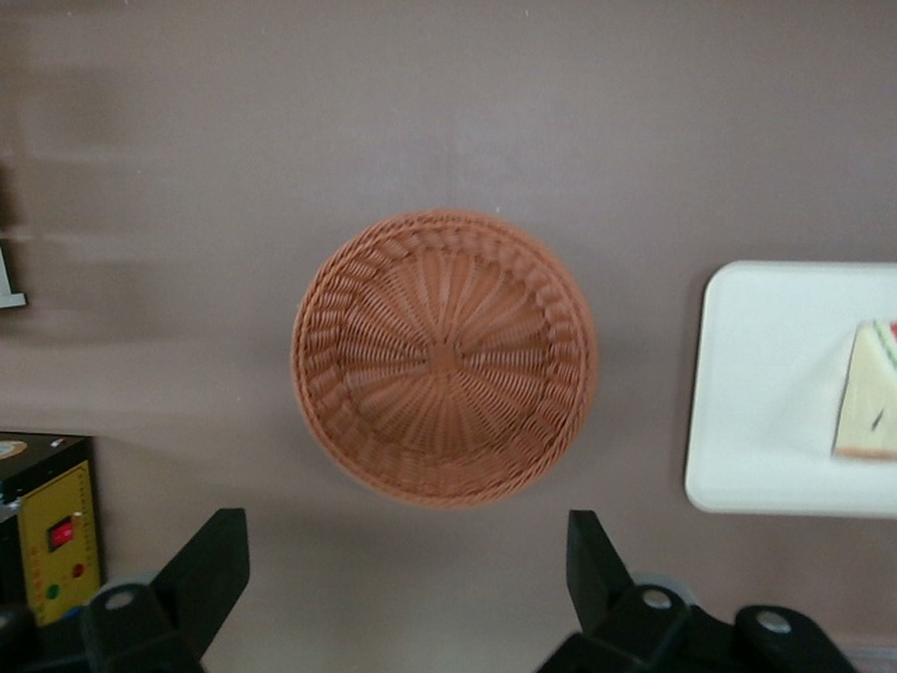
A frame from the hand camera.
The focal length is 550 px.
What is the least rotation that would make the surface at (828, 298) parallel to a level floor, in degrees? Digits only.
0
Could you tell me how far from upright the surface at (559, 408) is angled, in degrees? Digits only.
35
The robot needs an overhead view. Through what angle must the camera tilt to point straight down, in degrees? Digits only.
10
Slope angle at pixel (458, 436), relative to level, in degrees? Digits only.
0
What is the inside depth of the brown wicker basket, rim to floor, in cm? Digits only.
5
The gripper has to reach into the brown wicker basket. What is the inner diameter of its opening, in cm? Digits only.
27
